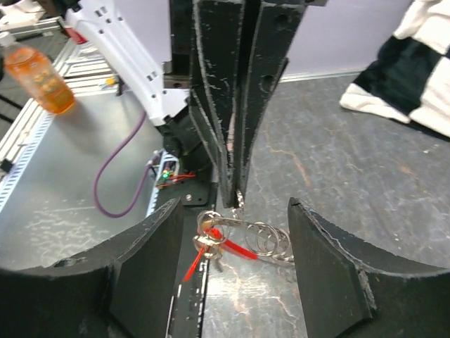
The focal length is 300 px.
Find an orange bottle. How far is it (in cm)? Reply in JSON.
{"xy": [27, 65], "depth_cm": 68.1}
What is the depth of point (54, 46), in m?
1.211
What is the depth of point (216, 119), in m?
0.170
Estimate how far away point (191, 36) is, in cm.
16.2
